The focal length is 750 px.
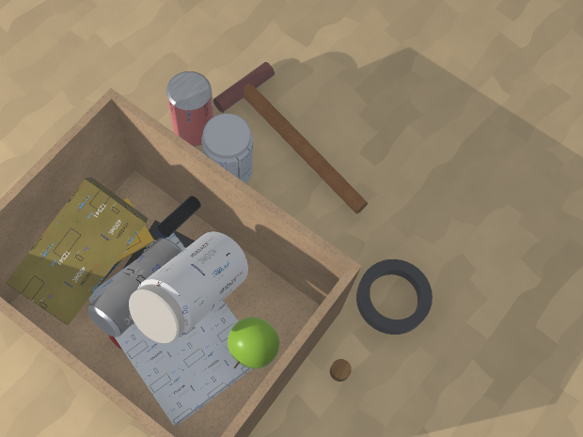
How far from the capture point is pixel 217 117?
1075mm

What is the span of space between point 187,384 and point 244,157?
330mm

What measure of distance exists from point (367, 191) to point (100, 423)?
0.527m

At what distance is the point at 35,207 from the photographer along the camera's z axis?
0.971 meters

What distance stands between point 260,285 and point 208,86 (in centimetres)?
30.3

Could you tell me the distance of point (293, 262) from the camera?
1024 mm

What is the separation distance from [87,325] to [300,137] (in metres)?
0.431

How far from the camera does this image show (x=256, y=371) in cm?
106.5

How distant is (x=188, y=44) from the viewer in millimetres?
1265

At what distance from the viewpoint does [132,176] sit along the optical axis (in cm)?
116.7

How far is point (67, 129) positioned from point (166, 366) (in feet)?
1.478

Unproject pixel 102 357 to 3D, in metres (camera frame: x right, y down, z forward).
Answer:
(-0.270, 0.198, 1.061)

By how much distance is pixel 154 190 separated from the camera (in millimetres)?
1160

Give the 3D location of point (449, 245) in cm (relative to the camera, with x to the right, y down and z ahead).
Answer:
(24.4, 4.2, 115.6)

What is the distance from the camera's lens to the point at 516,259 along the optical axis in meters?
1.154

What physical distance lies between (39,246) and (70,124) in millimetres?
333

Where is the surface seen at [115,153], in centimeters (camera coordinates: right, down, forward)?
(-25.4, -9.3, 107.5)

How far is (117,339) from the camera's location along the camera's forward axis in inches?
38.57
